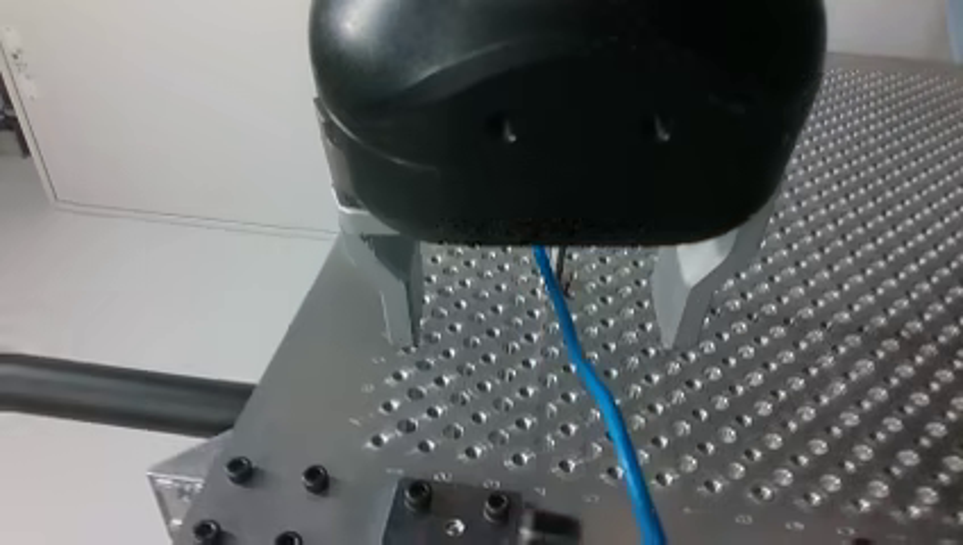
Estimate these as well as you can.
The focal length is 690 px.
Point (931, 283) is 0 centimetres above the table.
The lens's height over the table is 23 centimetres.
